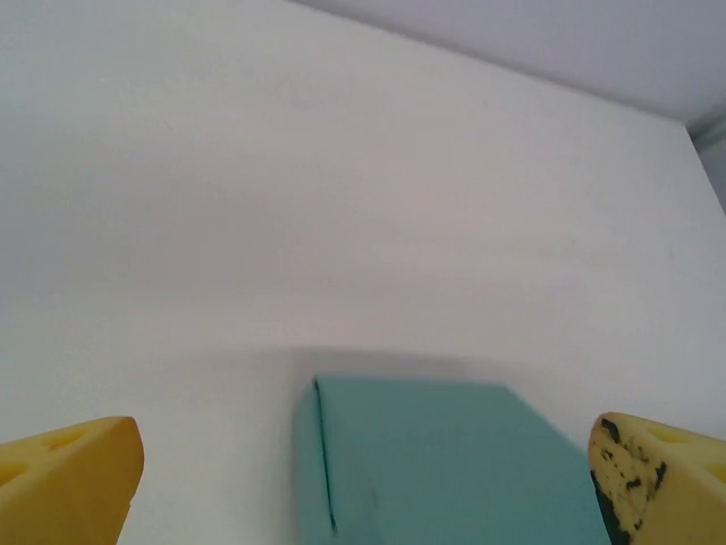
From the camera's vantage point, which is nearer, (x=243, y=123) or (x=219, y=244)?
(x=219, y=244)

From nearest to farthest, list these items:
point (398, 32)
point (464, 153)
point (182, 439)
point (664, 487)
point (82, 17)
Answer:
point (664, 487) → point (182, 439) → point (82, 17) → point (464, 153) → point (398, 32)

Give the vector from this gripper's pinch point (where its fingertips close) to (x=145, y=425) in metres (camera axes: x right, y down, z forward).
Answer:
(-0.120, 0.050, 0.152)

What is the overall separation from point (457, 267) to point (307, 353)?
15.1cm

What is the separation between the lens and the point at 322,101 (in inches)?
15.20

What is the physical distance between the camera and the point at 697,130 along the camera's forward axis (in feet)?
2.134

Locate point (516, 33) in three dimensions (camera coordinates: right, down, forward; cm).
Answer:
(17.3, -26.2, 48.4)

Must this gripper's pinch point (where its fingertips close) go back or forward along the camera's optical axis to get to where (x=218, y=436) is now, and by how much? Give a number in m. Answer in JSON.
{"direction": "forward", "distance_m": 0.164}

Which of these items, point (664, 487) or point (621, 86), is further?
point (621, 86)

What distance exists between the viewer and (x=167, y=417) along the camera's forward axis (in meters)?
0.251

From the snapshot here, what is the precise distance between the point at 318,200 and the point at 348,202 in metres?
0.026

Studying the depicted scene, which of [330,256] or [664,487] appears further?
[330,256]

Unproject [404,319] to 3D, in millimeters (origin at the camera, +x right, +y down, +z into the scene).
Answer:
(34, 35, 334)

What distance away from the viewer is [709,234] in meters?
0.549

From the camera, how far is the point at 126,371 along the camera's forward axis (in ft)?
0.824

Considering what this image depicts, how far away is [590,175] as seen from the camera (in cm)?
49.8

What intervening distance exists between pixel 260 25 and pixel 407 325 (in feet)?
0.959

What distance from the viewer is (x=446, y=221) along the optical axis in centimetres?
38.8

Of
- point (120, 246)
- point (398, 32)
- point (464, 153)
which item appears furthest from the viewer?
point (398, 32)

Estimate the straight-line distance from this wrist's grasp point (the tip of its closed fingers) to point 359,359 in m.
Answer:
0.216

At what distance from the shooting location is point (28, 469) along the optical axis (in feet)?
0.229

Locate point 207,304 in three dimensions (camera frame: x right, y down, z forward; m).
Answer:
(-0.097, 0.021, 0.283)

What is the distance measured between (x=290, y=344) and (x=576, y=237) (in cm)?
31.7

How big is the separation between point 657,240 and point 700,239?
85 millimetres

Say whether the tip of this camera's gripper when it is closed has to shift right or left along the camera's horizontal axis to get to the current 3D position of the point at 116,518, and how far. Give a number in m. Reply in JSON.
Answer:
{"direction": "left", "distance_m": 0.050}

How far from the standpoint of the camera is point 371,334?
0.319 m

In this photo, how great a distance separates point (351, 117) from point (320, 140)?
4.3cm
